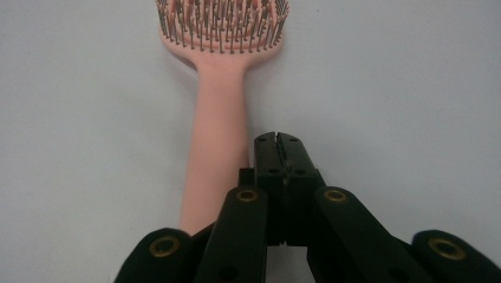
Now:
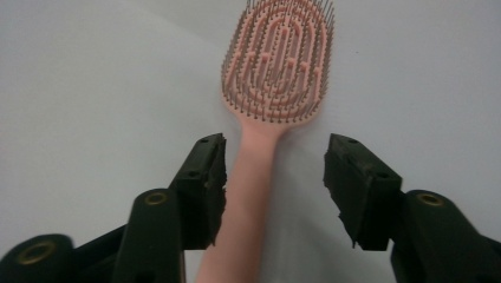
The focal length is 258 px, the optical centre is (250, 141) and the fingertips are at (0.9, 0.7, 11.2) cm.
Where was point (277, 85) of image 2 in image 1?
[228, 18]
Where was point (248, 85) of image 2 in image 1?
[194, 22]
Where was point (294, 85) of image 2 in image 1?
[249, 17]
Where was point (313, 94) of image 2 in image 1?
[272, 25]
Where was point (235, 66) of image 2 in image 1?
[174, 5]
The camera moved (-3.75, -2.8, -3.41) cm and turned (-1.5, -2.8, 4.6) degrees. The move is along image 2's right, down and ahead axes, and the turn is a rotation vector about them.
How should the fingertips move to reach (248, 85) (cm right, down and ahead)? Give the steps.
In image 1: (194, 22)
Lens distortion: small
Without the rotation = (194, 22) rotated by (1.5, 2.8, -4.6) degrees = (197, 19)
Parallax in y = 19 - 85 = -66 px
Pixels from centre = 19 - 141 = -122 px
Depth = (focal length * move down - pixels from centre * move ahead) / parallax = (258 * (-2.8) - (-122) * (-3.41)) / (-66) = (-722.4 - 416.02) / (-66) = -1138.42 / (-66) = 17.2 cm
Right of the camera = (x - centre x) * depth / focal length = (248 - 250) * 17.2 / 258 = -0.1 cm
Down from the camera = (y - centre y) * depth / focal length = (85 - 141) * 17.2 / 258 = -3.7 cm
From the fingertips = (right, down, depth) - fingertips = (-0.1, -3.7, 17.2) - (0.9, 0.7, 11.2) = (-1.0, -4.4, 6.0) cm
Between the fingers? no
